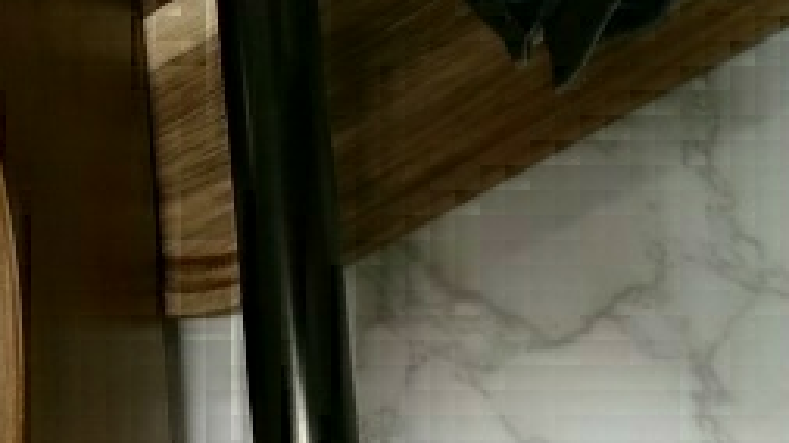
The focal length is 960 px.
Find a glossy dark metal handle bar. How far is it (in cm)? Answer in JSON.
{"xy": [294, 304], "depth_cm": 19.2}
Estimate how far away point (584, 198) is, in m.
0.266
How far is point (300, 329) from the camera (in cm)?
19.2
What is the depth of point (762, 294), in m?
0.256
